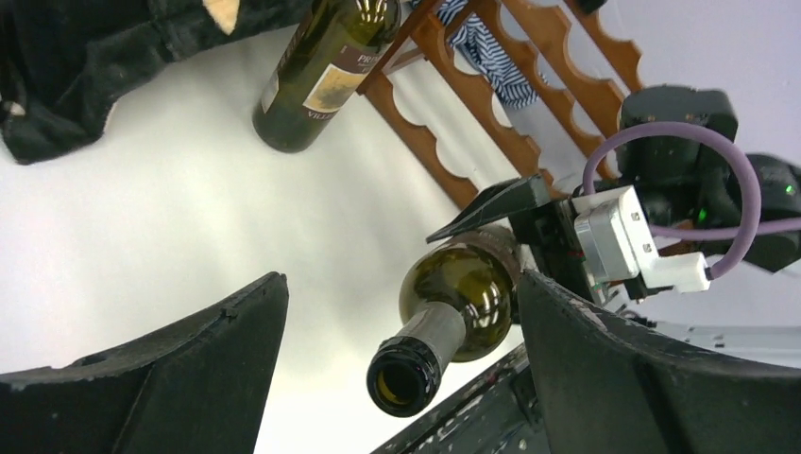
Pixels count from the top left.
Q1. Is the bottle at x=346, y=32 positioned less than 5 inches from the arm's fingertips?
A1. Nope.

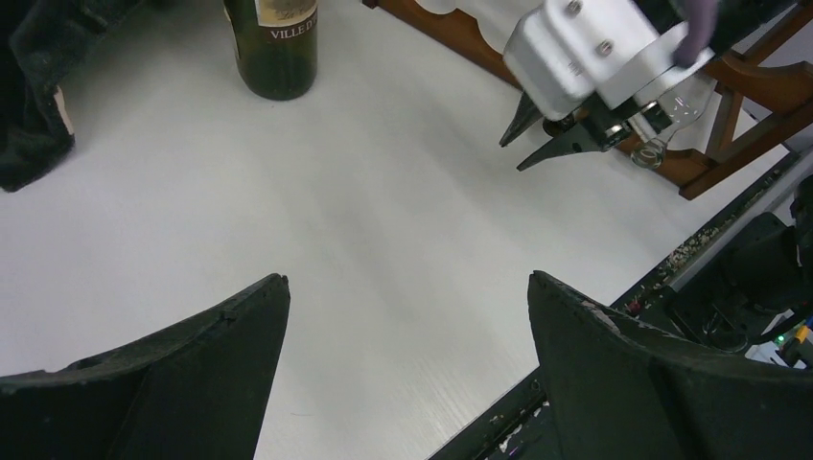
Q2. Is the bottle at x=272, y=23 positioned less than 4.5 inches from the arm's fingertips?
A2. Nope.

